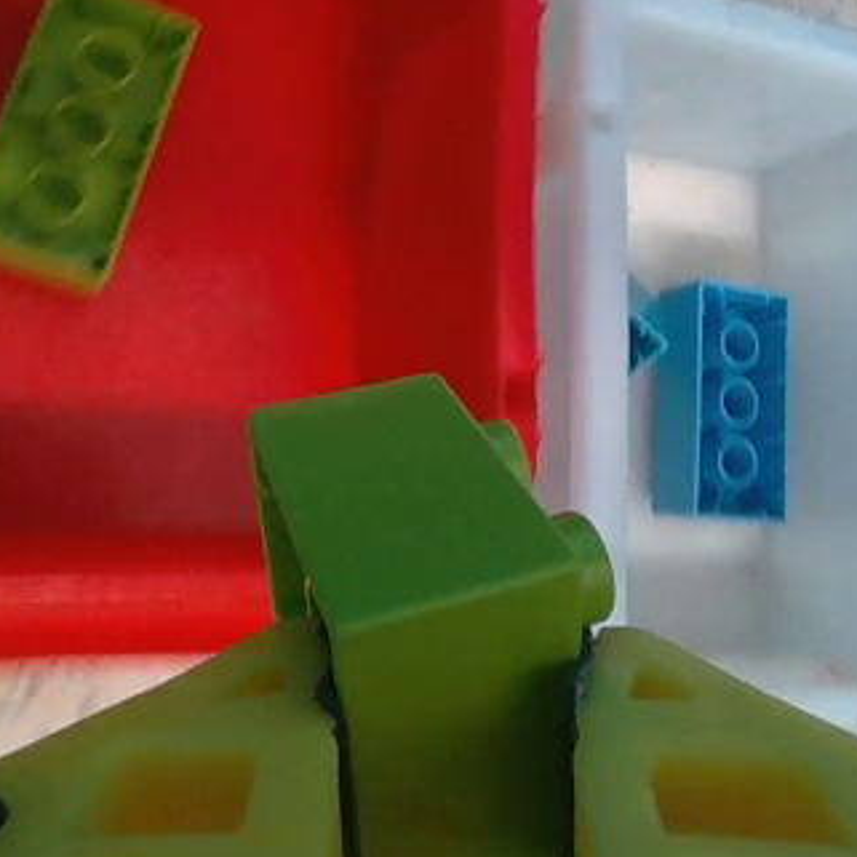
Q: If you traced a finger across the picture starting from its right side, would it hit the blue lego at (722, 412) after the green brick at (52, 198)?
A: no
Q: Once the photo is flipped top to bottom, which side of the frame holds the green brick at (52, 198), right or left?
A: left
